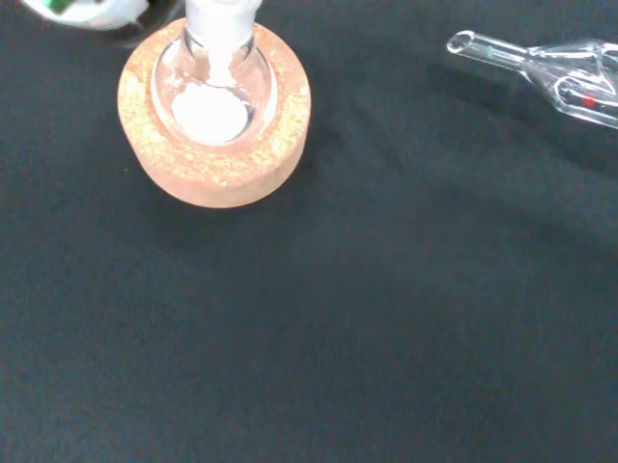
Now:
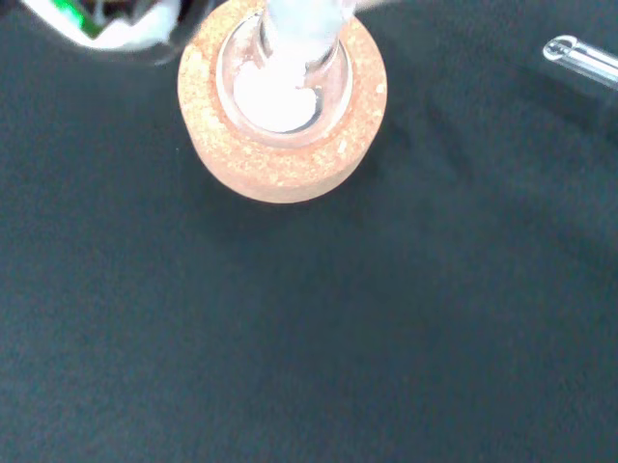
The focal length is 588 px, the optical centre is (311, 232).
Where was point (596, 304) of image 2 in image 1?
[528, 264]
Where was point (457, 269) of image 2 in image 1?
[398, 248]
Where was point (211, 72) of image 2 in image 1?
[148, 93]
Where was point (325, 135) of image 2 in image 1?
[259, 137]
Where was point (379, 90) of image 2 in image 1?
[302, 92]
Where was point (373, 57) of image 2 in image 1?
[293, 65]
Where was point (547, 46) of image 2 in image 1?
[450, 42]
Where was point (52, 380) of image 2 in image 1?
[27, 398]
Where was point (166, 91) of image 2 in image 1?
[110, 119]
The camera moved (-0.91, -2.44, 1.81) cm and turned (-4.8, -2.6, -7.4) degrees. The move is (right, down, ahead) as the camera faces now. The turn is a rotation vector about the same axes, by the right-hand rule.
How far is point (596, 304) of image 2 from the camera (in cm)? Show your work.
Same point in image 1: (528, 264)
Lens distortion: small
Without the rotation = (528, 264) rotated by (4.8, 2.6, 7.4) degrees = (555, 245)
Parallax in y = 245 - 304 = -59 px
Pixels from centre = 245 - 232 = 13 px
Depth = (focal length * move down - pixels from centre * move ahead) / parallax = (588 * (-2.44) - 13 * 1.81) / (-59) = (-1434.72 - 23.53) / (-59) = -1458.25 / (-59) = 24.7 cm
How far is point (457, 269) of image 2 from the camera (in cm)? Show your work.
Same point in image 1: (398, 248)
Lens distortion: small
Without the rotation = (398, 248) rotated by (4.8, 2.6, 7.4) degrees = (426, 212)
Parallax in y = 212 - 269 = -57 px
Pixels from centre = 212 - 232 = -20 px
Depth = (focal length * move down - pixels from centre * move ahead) / parallax = (588 * (-2.44) - (-20) * 1.81) / (-57) = (-1434.72 - (-36.2)) / (-57) = -1398.52 / (-57) = 24.5 cm
